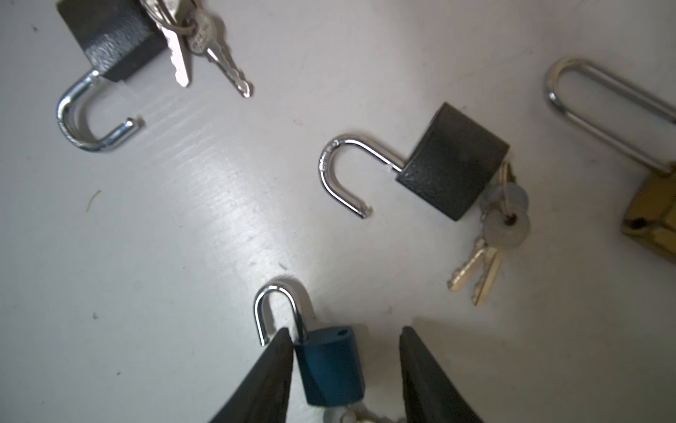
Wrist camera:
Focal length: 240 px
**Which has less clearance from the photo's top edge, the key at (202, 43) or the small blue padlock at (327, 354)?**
the key

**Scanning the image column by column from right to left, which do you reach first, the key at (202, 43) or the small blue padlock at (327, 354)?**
the small blue padlock

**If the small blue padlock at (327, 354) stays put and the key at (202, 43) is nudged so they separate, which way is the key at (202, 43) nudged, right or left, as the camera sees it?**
left

